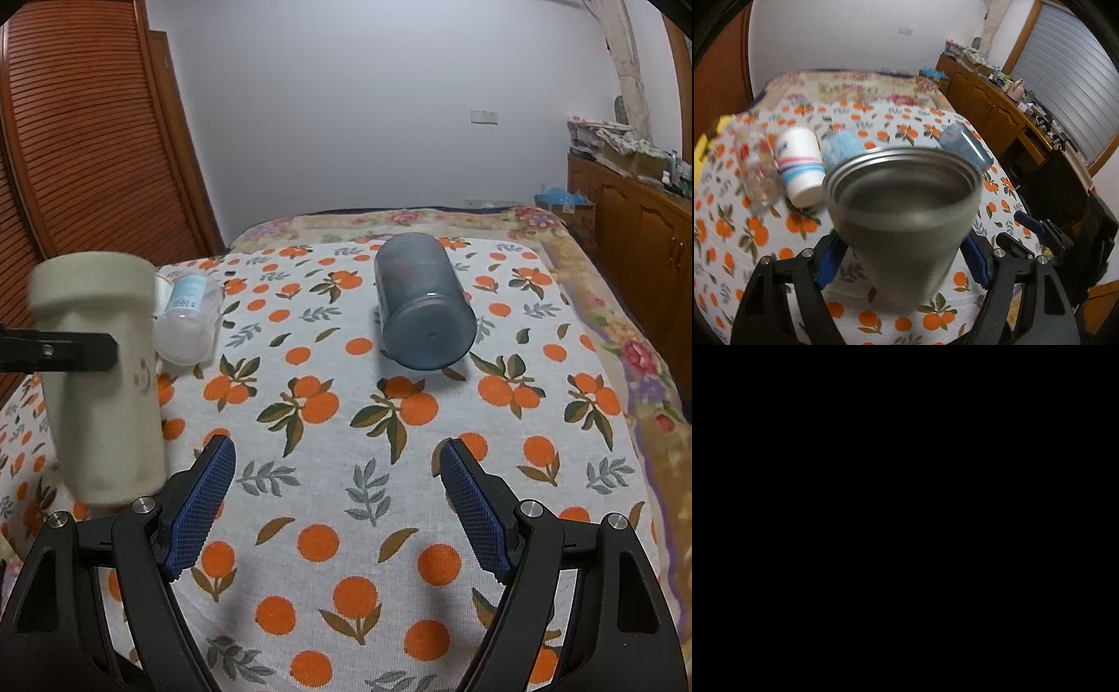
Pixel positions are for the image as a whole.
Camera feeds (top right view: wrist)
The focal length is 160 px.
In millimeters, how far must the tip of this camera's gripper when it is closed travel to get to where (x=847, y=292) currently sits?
112

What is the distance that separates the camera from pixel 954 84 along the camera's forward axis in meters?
1.649

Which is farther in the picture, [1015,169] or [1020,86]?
[1015,169]

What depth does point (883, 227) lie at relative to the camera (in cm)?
6.1

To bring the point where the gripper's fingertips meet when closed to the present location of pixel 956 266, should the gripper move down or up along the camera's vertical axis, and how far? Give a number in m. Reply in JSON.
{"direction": "down", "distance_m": 0.088}

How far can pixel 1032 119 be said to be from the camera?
3.434 feet

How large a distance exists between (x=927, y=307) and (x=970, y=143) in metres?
0.260

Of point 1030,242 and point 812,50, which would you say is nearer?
point 1030,242

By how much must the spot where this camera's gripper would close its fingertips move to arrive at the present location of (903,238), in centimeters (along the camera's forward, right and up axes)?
(-6.8, -0.1, 1.0)

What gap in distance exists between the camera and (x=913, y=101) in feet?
3.299

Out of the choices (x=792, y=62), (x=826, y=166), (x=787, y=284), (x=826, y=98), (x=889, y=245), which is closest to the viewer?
(x=889, y=245)

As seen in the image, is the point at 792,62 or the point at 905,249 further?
the point at 792,62

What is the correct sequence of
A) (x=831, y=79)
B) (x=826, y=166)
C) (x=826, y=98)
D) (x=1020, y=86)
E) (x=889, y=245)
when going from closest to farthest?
(x=889, y=245), (x=826, y=166), (x=826, y=98), (x=831, y=79), (x=1020, y=86)

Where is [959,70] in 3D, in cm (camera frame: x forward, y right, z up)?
(155.2, 62.7, 124.7)

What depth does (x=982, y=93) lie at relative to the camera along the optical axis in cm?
133.4

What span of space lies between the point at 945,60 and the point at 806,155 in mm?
2273

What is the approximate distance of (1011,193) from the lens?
1.053ft

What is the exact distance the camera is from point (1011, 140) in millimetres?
1150

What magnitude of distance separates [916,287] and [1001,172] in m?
0.359

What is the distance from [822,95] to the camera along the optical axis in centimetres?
78.4

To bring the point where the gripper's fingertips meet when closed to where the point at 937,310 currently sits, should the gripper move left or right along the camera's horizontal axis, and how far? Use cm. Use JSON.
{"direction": "right", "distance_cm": 3.9}

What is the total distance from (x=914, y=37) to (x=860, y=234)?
228.2cm

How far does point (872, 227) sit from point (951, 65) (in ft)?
7.187

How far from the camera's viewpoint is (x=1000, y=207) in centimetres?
28.2

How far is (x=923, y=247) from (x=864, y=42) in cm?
215.3

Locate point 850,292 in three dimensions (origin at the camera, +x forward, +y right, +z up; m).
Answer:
(0.139, -0.060, -0.127)

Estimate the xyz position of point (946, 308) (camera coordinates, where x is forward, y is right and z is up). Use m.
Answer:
(0.151, 0.052, -0.167)
